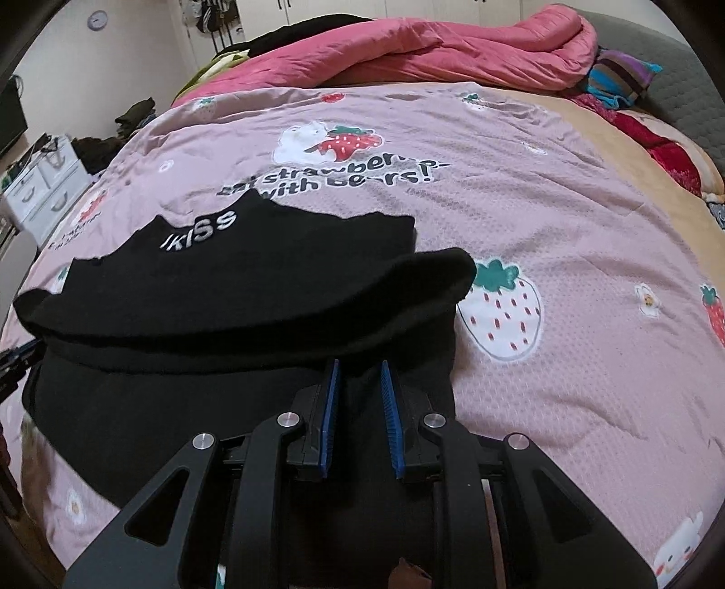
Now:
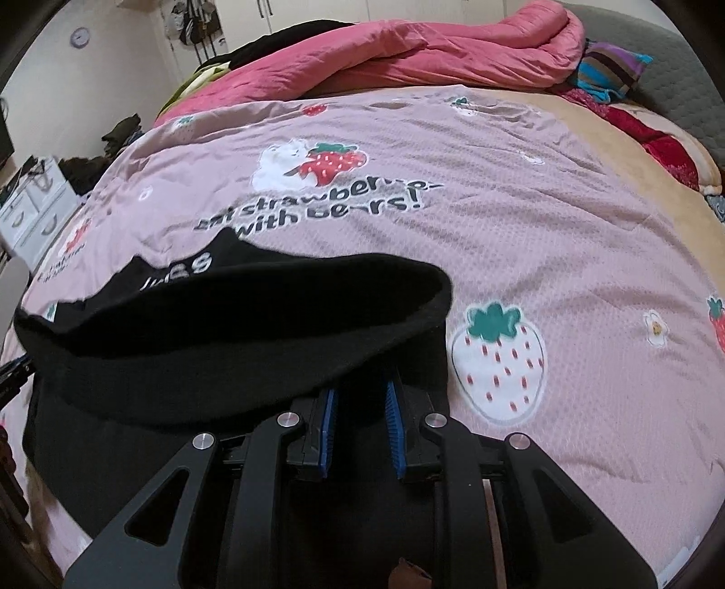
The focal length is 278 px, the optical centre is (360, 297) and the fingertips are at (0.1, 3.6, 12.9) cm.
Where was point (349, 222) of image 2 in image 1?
[366, 190]
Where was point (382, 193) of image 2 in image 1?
[396, 168]
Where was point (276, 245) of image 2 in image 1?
[298, 206]
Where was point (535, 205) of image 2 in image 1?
[534, 185]
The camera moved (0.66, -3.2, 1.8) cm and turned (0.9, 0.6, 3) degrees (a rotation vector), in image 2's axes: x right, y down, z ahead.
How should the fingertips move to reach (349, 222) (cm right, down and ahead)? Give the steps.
In image 1: (366, 190)
Lens distortion: too large to triangulate
Estimated depth: about 22.1 cm
Right of the camera = (x - centre x) * depth / focal length = (349 - 360) * 22.1 / 278 = -0.9 cm
Down from the camera = (y - centre y) * depth / focal length = (222 - 297) * 22.1 / 278 = -6.0 cm
Offset = (right, down, depth) - fingertips = (-0.9, -6.0, 22.1) - (0.1, 3.6, 12.9) = (-1.0, -9.6, 9.2) cm
Would closing now pinch that exact spot? no
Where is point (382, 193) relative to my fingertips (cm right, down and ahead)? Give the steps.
In image 1: (396, 168)
Lens distortion: too large to triangulate
Estimated depth: about 23.8 cm
Right of the camera: about 2.0 cm
Down from the camera: about -9.4 cm
Offset = (right, down, depth) - fingertips = (2.0, -9.4, 23.8) - (0.1, 3.6, 12.9) = (1.9, -13.0, 10.9) cm
Would closing now pinch that exact spot? no
